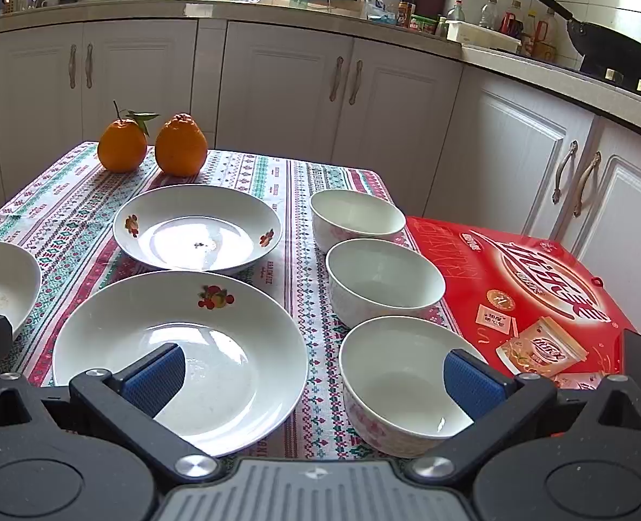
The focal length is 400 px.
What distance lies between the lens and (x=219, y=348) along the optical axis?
12.09 inches

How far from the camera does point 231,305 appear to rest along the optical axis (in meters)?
0.330

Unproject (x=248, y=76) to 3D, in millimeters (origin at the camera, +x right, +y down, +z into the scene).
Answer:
(-216, -550, 1108)

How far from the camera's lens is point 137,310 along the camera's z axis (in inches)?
12.10

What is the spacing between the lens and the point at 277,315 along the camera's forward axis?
1.030 feet

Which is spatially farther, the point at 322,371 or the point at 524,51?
the point at 524,51

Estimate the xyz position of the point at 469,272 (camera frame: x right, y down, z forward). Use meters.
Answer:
(0.194, 0.016, 0.504)

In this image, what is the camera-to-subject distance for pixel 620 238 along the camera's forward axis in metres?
0.595

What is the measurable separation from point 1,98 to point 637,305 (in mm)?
1795

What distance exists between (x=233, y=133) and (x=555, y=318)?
41.58 inches

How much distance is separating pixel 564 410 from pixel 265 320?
259 millimetres

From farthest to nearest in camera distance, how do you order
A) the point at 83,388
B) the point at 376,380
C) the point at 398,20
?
the point at 398,20, the point at 376,380, the point at 83,388

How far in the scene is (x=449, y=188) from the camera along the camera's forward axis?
1267mm

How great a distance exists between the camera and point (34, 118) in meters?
1.033

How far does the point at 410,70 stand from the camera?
1.150 metres

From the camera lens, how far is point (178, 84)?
1.085m

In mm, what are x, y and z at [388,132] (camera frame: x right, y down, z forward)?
(224, -419, 1264)

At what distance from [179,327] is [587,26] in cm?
109.9

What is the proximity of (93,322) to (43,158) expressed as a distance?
1212mm

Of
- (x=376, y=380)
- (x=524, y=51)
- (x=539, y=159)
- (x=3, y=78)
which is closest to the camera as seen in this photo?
(x=376, y=380)

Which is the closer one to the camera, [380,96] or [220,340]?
[220,340]

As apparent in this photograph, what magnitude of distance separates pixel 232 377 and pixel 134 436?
231 millimetres

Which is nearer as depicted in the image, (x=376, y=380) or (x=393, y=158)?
(x=376, y=380)
